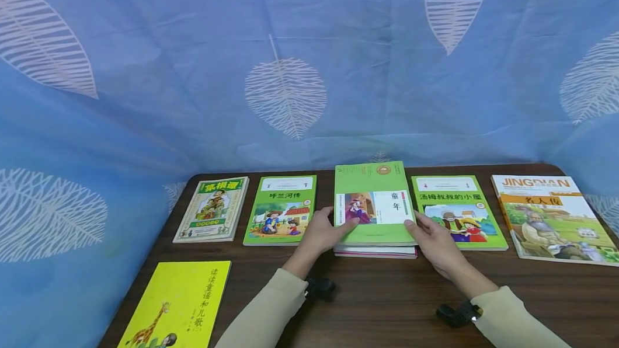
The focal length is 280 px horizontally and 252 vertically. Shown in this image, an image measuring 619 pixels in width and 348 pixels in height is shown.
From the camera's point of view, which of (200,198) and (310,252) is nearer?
(310,252)

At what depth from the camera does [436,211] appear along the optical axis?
62.0cm

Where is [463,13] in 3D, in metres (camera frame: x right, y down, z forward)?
(0.232, -0.269, 0.407)

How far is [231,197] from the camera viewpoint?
72.9 centimetres

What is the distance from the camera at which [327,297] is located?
535 millimetres

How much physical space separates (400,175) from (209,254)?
18.78 inches

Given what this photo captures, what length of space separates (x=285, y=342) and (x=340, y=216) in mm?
270

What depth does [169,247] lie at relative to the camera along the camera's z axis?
2.132 feet

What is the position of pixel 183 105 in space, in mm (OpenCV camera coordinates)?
(-244, -147, 547)

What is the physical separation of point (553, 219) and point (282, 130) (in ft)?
2.043

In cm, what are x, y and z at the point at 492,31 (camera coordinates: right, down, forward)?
(30.0, -25.9, 44.1)

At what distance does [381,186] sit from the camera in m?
0.633

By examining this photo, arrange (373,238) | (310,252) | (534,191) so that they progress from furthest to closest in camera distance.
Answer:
1. (534,191)
2. (373,238)
3. (310,252)

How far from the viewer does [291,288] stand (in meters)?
0.440

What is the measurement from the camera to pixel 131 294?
1.914ft

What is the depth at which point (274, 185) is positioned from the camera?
0.742m

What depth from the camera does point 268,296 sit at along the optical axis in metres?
0.431

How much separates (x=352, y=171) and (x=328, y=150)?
90mm

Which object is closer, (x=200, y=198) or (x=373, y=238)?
(x=373, y=238)

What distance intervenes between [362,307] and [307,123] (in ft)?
1.414

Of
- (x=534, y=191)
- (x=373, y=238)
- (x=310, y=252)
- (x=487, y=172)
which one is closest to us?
(x=310, y=252)

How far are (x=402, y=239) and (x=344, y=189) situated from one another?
0.178 metres
